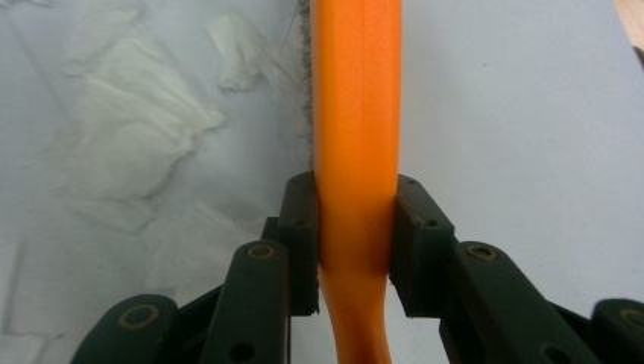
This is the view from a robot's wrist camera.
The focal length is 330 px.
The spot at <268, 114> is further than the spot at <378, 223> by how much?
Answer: Approximately 6.9 cm.
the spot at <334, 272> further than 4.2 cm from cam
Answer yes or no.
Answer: Yes.
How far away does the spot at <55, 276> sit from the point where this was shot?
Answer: Maybe 13.9 cm.
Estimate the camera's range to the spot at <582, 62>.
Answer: The spot at <582, 62> sits about 19.6 cm away.
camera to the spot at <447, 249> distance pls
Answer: Maybe 7.5 cm.
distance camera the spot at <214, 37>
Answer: Around 15.4 cm.
